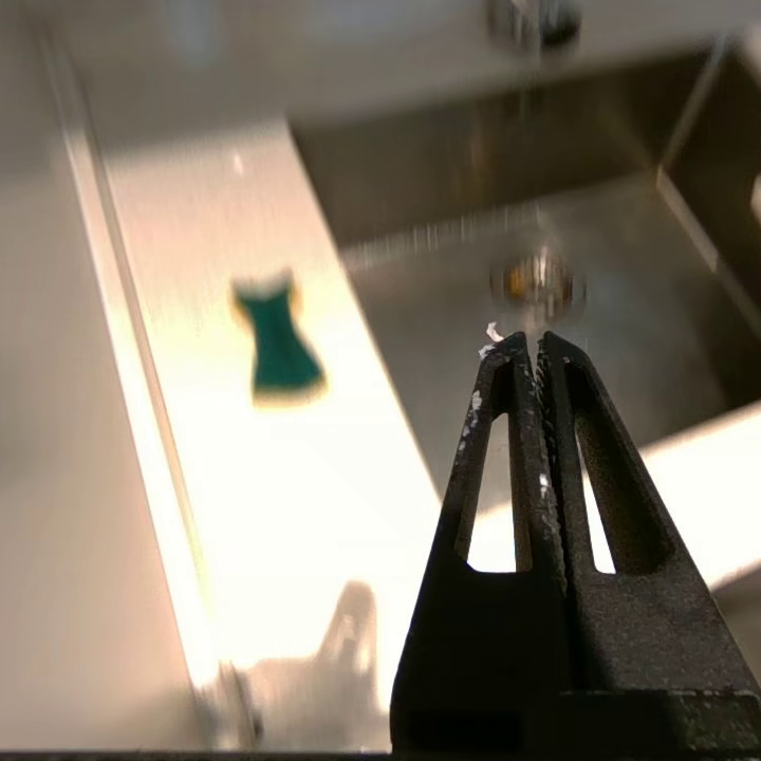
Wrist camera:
Question: How far is it from the drain at (537, 283) over to the sponge at (288, 373) in centimeters? Digits only.
Answer: 40.3

Question: I'm curious how wide the drain at (537, 283) is. Report lengths in centimeters. Digits only.
Answer: 9.3

Question: Let me know the depth of the sponge at (288, 373). Report lengths in centimeters. Digits only.
Answer: 49.4

